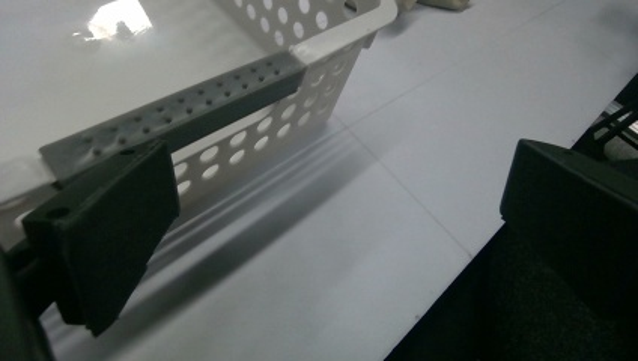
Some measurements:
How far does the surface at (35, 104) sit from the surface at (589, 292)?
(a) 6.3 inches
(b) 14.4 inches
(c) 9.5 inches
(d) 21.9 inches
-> c
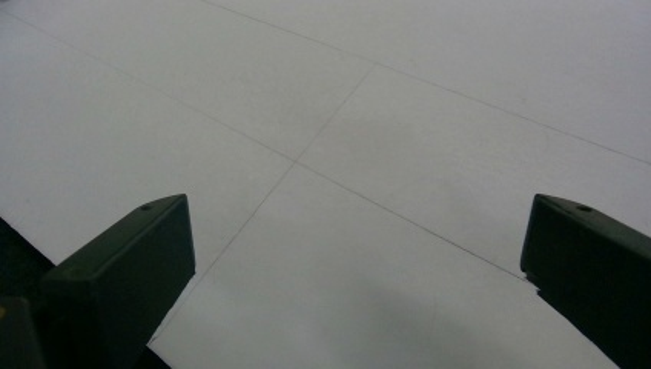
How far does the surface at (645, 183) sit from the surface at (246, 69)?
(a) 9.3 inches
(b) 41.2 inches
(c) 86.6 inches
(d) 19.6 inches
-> a
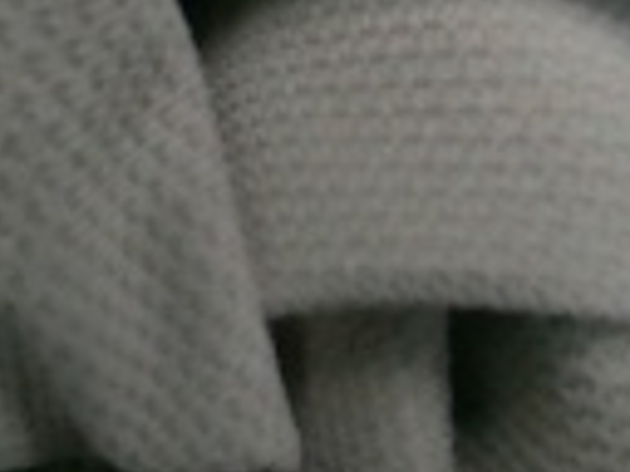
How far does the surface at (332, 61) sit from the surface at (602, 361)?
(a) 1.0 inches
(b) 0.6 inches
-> a
